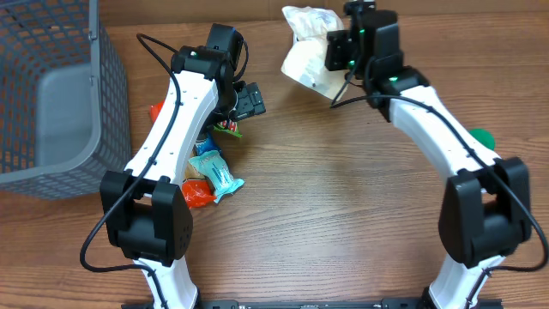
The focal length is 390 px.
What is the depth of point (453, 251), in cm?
51.0
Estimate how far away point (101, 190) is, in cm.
45.9
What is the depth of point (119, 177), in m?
0.463
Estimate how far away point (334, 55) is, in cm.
74.2
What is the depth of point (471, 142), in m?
0.503
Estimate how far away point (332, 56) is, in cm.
74.1
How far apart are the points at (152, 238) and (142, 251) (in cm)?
2.6
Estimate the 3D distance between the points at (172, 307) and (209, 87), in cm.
36.2
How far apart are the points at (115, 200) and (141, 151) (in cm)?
6.7
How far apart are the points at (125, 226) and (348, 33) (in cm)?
52.9
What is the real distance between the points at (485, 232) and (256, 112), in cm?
44.8
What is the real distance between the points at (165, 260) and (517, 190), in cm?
43.9
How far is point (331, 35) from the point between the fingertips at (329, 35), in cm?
2.2
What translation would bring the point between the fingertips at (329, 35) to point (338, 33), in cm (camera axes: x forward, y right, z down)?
-7.7, 0.6, 2.0
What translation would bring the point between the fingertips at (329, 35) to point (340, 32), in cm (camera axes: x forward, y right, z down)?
-7.9, 1.0, 1.7
